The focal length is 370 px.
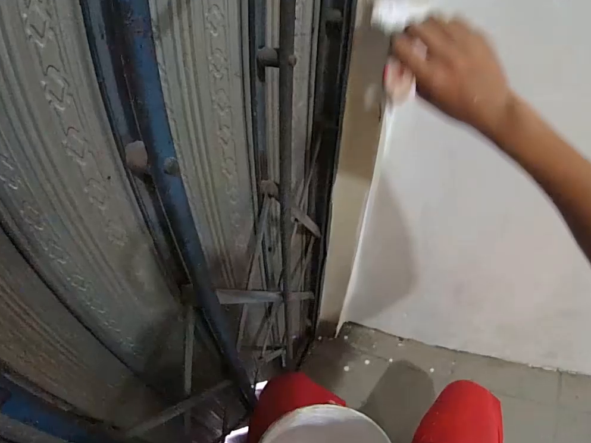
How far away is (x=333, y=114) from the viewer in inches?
19.02

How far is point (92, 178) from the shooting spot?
0.21 metres

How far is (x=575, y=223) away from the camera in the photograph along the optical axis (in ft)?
0.83

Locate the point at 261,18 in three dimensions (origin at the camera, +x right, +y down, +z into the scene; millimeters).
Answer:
(-32, -171, 275)

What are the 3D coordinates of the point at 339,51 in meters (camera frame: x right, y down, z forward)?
(0.050, -0.207, 0.409)

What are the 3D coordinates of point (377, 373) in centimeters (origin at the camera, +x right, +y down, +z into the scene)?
(21.9, 42.0, 93.0)

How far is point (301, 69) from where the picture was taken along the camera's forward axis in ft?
1.45

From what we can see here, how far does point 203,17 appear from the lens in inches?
10.29

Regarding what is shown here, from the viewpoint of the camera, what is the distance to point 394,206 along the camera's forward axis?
662 millimetres

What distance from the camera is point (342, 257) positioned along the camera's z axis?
71.9 centimetres

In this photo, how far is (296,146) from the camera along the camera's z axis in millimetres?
533

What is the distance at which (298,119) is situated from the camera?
1.639 ft
